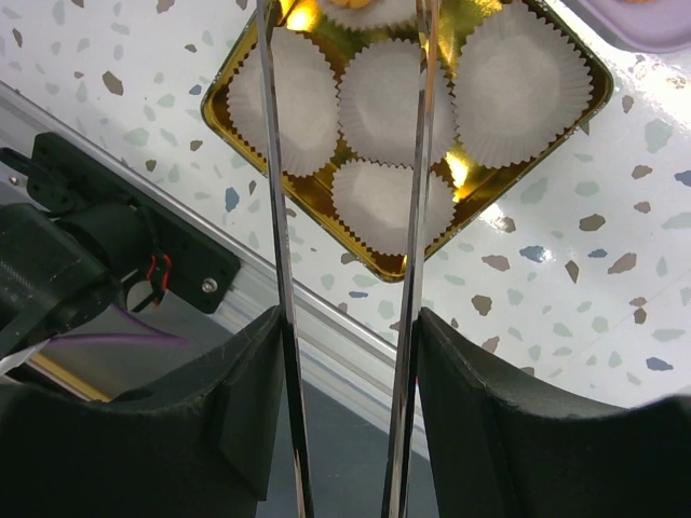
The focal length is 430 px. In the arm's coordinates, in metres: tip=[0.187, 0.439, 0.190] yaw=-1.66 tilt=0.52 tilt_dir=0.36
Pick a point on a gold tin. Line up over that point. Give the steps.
Gold tin: pixel (478, 183)
Where the gripper would land: (407, 202)
Error right in the image ≈ 0.045 m
Error up in the image ≈ 0.017 m
Image right, in the arm's axes = (cos(yaw), sin(yaw)) = (cos(-1.66), sin(-1.66)) = (-0.089, -0.996)
Image up, in the arm's axes = (-sin(yaw), cos(yaw)) = (0.996, -0.089)
Move = error right × image right + error up × image up = 0.045 × (-0.089, -0.996) + 0.017 × (0.996, -0.089) = (0.013, -0.046) m
Target = tip + move = (0.187, 0.439) + (0.013, -0.046) = (0.200, 0.393) m
Distance to move = √(0.013² + (-0.046)²) = 0.048 m
Lined up already (within 0.02 m)? 0.048 ≥ 0.02, so no
